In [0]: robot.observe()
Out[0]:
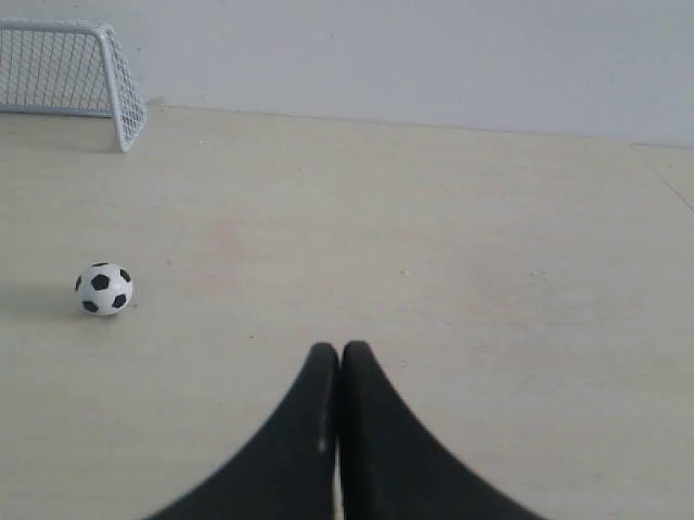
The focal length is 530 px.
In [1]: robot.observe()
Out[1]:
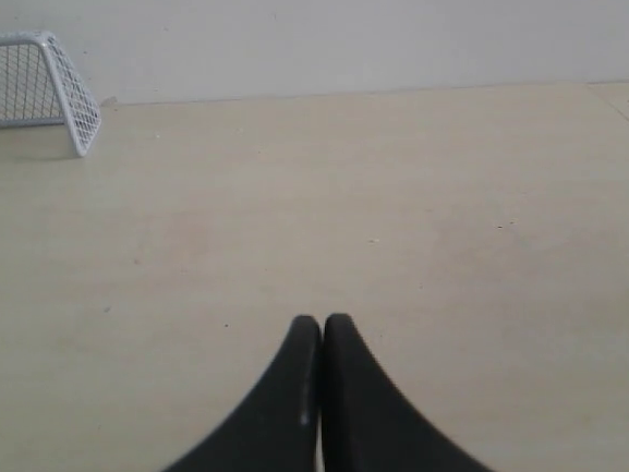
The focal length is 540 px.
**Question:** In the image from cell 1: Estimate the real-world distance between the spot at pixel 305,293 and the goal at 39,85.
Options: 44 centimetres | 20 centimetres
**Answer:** 44 centimetres

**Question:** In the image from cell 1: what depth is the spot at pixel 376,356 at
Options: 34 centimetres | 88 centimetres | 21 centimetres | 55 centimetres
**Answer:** 34 centimetres

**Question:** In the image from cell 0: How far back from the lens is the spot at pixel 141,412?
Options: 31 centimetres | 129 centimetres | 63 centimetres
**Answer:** 31 centimetres

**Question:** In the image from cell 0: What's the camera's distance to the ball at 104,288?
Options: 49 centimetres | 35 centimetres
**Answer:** 35 centimetres

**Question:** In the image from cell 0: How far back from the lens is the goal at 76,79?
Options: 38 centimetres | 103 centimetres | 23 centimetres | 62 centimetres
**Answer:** 62 centimetres

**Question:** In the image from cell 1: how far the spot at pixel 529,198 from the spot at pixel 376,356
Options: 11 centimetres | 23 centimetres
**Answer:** 23 centimetres

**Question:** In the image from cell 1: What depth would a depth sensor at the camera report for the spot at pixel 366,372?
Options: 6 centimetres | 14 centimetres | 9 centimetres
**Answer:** 9 centimetres

